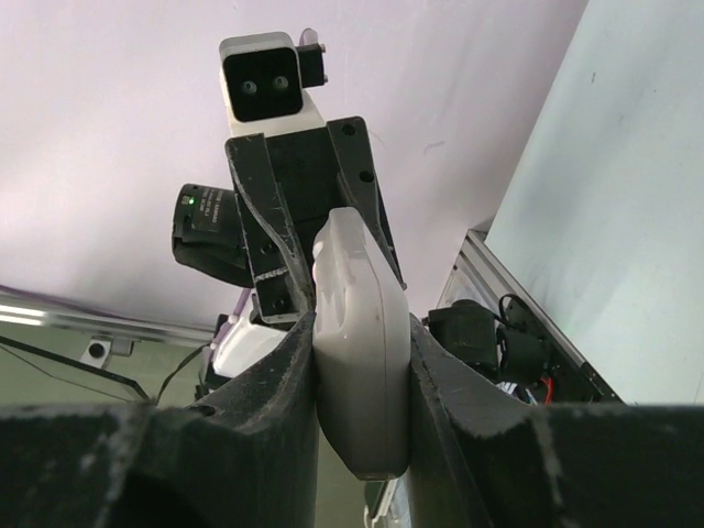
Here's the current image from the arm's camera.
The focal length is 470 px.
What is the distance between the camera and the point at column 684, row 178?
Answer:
Roughly 427 mm.
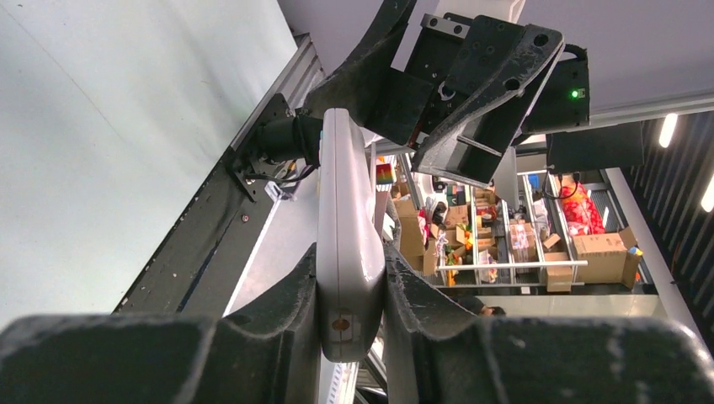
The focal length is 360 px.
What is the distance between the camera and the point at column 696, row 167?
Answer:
Roughly 3254 mm.
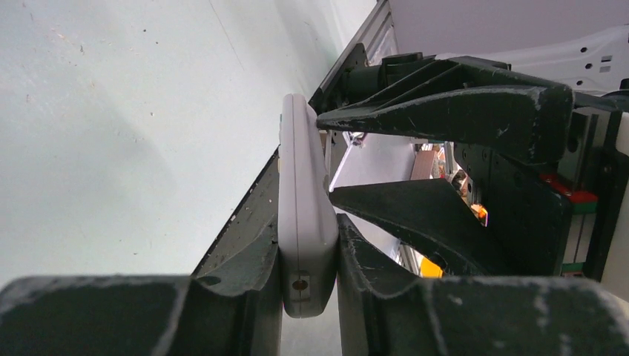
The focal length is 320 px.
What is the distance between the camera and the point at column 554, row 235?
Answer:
Roughly 106 mm.
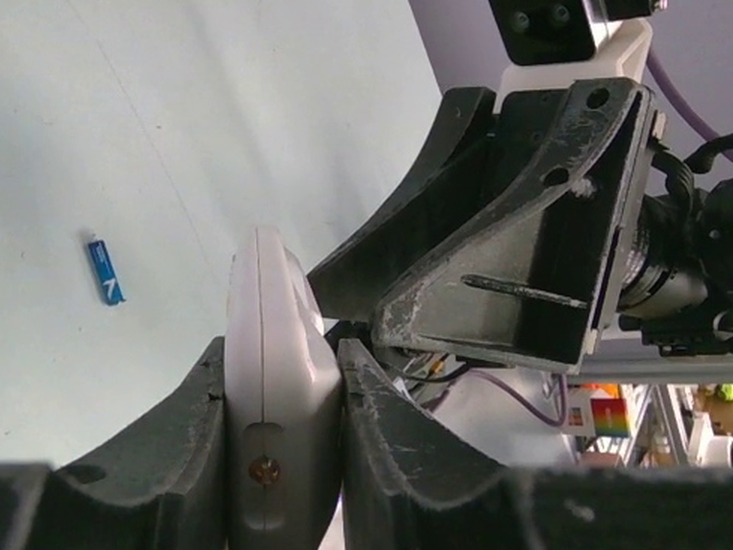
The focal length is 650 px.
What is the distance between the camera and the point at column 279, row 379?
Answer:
Roughly 103 mm.
